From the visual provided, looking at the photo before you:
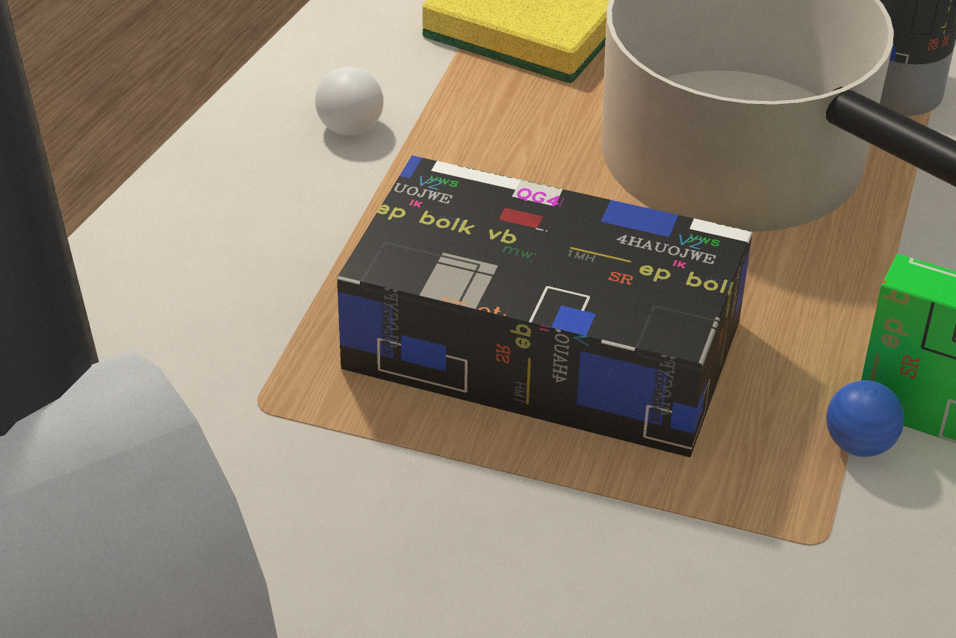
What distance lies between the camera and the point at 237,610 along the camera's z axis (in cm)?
44.6

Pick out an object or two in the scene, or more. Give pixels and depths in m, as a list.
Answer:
- box [544,302]: 0.983 m
- pot [749,140]: 1.087 m

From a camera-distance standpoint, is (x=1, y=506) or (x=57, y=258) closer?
(x=1, y=506)

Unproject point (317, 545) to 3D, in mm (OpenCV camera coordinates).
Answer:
(-80, 113, 948)

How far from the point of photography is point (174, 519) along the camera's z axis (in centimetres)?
43.8

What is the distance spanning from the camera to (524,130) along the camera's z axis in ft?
3.957

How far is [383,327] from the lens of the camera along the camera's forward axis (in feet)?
3.309

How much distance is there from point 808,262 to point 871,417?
0.166 metres

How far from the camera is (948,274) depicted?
97.1 cm

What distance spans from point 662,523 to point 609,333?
9.9 centimetres

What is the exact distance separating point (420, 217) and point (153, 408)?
1.924 ft

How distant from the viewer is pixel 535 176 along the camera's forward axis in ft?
3.842

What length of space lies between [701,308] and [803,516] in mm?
118

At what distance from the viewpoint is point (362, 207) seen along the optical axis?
1.147m

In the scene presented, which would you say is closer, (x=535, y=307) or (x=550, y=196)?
(x=535, y=307)

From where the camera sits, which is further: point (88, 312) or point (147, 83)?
point (147, 83)

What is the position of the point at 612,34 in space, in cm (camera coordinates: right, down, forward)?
(7.9, -16.7, 111.8)

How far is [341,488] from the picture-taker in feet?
3.205
